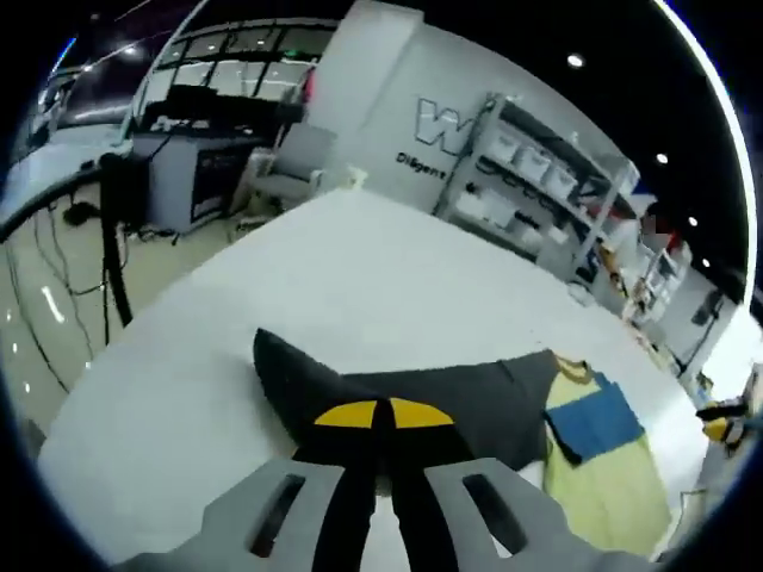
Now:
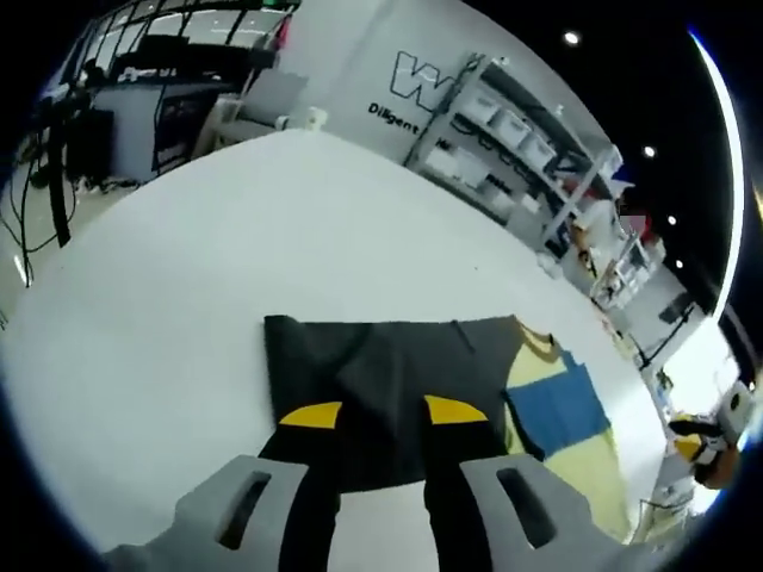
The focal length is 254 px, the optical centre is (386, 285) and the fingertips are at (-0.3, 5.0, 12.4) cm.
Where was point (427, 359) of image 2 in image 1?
[477, 395]
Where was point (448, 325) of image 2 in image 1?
[494, 365]
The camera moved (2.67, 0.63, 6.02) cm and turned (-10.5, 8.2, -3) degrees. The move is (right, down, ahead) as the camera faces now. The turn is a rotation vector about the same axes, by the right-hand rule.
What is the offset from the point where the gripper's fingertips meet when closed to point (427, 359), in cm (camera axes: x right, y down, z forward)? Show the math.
In image 1: (477, 395)
Lens distortion: too large to triangulate
Depth ≈ 21.4 cm
Right of the camera ≈ 3.6 cm
Down from the camera ≈ 6.5 cm
Offset = (right, down, depth) − fingertips = (3.6, 6.5, 21.4) − (-0.3, 5.0, 12.4) = (3.9, 1.5, 9.0) cm
Would the fingertips close on that exact spot? no
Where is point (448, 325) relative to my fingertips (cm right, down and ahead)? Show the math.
In image 1: (494, 365)
Lens distortion: small
Corrected for the turn = (494, 365) rotated by (10.5, -8.2, 3) degrees = (447, 318)
Parallax in y = 318 − 325 = -7 px, too small to triangulate
Depth ≈ 26.8 cm
Right of the camera ≈ 6.8 cm
Down from the camera ≈ 4.4 cm
Offset = (right, down, depth) − fingertips = (6.8, 4.4, 26.8) − (-0.3, 5.0, 12.4) = (7.1, -0.6, 14.4) cm
Would the fingertips close on that exact spot? no
